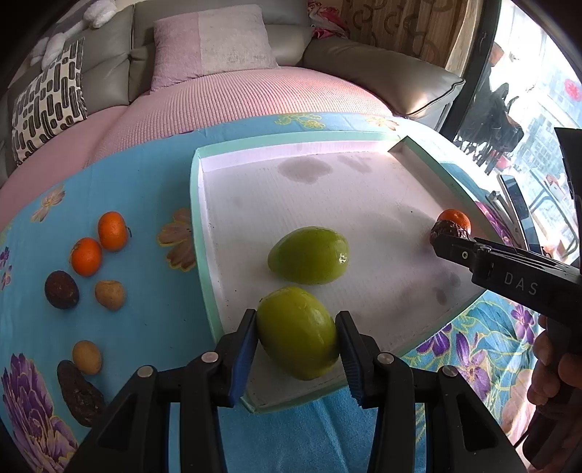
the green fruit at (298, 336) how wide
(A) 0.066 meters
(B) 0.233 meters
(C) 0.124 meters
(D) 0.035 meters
D
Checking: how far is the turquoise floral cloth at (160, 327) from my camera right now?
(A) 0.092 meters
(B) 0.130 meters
B
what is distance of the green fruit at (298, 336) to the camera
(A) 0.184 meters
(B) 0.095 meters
B
